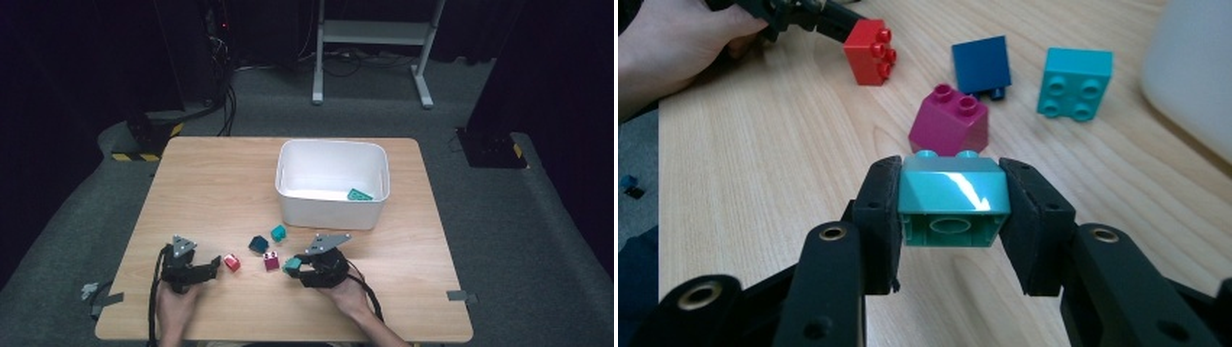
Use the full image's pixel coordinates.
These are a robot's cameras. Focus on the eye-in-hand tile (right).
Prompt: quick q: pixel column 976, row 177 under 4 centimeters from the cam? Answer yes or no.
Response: no

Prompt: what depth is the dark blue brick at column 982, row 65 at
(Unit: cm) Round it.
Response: 18 centimeters

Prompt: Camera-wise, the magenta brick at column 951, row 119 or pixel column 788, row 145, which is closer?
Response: the magenta brick at column 951, row 119

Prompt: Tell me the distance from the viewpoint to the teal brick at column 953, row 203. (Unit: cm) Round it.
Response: 9 centimeters

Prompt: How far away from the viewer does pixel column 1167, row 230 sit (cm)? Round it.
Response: 14 centimeters

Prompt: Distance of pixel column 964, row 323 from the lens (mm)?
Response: 129 millimeters

